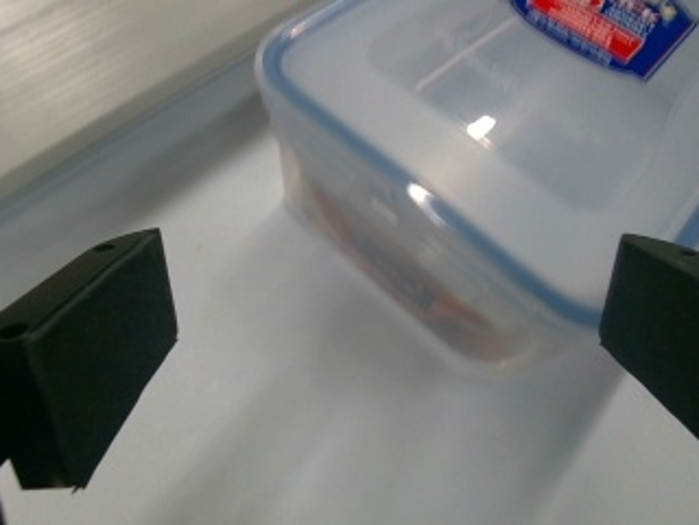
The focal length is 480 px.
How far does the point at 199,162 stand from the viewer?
195 mm

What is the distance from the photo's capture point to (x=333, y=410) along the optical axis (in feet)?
0.500

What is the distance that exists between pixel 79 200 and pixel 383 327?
125 millimetres

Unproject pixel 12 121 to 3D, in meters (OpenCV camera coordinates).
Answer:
(-0.127, -0.053, 0.178)

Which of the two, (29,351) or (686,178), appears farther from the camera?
(686,178)

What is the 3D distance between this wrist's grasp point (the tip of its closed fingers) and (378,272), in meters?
0.066

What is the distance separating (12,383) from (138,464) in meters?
0.092

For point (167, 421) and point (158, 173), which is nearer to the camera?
point (167, 421)

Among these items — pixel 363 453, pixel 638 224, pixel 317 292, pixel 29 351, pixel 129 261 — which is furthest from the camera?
pixel 317 292

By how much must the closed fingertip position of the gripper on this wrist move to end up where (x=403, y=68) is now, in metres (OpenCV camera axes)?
(0.004, -0.056, 0.021)

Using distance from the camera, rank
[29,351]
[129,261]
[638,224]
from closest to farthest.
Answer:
[29,351] < [129,261] < [638,224]

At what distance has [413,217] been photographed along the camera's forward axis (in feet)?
0.378

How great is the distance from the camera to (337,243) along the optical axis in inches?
7.13

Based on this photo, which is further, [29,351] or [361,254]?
[361,254]

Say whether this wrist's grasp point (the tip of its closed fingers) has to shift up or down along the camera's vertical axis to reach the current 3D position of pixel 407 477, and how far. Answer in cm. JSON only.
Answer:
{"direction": "down", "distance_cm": 6.4}

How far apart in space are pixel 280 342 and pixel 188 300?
36 mm

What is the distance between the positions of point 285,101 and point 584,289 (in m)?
0.086

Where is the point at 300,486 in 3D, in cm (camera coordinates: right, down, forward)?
(-1.5, 6.7, 14.1)

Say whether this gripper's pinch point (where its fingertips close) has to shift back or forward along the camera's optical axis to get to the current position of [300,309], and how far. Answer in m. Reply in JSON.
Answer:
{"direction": "forward", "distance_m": 0.057}

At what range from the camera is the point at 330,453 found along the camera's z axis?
146 millimetres

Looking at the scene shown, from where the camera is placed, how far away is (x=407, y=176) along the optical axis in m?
0.114

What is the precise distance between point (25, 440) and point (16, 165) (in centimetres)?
14.2

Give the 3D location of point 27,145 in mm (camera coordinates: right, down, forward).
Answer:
(-118, -43, 174)

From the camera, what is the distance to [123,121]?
0.192 metres

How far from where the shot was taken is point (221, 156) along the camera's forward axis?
19.8cm

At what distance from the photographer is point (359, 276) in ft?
0.578

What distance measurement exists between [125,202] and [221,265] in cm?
4.7
